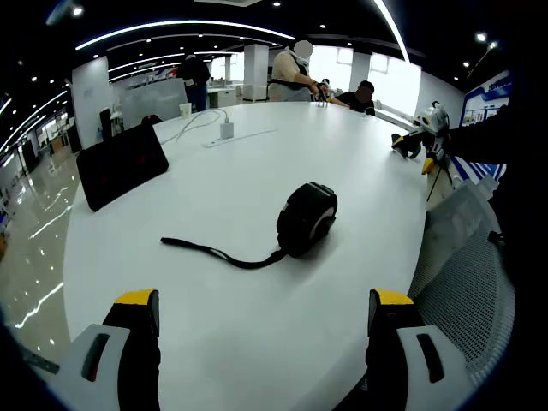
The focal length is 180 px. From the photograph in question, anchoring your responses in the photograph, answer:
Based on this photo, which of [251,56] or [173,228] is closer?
[173,228]

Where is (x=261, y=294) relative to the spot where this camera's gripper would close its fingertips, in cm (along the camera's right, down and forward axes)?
(-1.4, 4.4, 8.3)

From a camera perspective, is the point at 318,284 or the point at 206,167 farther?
the point at 206,167

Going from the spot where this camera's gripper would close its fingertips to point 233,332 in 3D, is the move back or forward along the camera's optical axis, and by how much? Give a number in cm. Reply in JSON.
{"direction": "forward", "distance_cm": 4.5}

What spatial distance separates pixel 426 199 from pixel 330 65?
5.739 metres

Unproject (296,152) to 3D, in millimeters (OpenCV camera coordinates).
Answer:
(76, -164, 508)

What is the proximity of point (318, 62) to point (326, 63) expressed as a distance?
0.931ft

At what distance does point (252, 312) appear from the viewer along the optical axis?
181 millimetres

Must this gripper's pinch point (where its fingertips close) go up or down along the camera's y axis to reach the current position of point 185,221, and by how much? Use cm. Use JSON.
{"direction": "up", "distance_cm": 3.8}

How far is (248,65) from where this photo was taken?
15.660 feet

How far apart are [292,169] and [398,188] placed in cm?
30.5

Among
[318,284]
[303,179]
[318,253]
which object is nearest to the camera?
[318,284]

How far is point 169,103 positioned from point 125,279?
3.722ft

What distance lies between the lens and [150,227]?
262 millimetres

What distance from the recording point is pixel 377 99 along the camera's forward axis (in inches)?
137.82

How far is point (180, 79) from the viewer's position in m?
0.865

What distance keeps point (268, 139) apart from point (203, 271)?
0.497 m

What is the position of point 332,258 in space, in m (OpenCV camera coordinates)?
(0.089, 0.071, 0.244)

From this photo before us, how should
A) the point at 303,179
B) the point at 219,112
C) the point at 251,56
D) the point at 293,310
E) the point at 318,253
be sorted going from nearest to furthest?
the point at 293,310 < the point at 318,253 < the point at 303,179 < the point at 219,112 < the point at 251,56

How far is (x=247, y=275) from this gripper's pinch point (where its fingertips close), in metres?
0.110

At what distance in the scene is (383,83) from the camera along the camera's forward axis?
3.140 metres

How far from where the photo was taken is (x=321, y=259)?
0.242 m

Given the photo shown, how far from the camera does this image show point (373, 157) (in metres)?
0.558

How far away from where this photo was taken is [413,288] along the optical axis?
200 mm

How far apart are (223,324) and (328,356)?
123 mm

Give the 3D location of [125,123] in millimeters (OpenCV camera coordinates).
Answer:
(-872, -513, 738)

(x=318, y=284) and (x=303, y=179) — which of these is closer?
(x=318, y=284)
